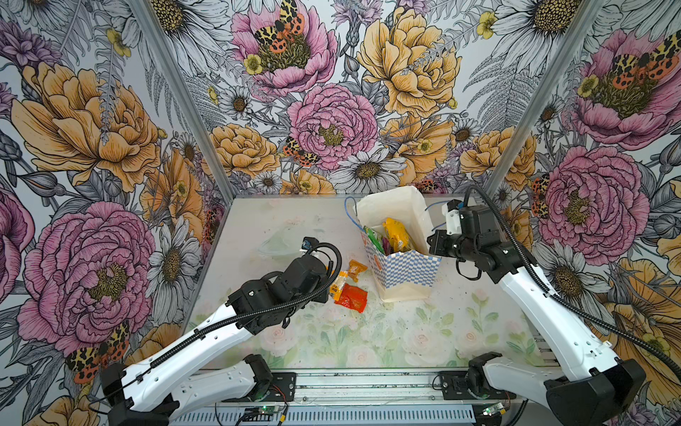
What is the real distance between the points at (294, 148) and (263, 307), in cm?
76.2
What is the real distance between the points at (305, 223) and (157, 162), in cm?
53.5
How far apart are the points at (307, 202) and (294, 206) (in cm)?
6.2
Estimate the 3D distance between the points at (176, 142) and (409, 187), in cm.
77.0
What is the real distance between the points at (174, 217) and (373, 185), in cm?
78.0
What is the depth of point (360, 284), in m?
0.96
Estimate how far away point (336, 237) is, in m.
1.10
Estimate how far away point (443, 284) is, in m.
0.96
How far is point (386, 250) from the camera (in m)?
0.96
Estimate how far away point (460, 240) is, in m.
0.64
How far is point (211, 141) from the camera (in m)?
1.04
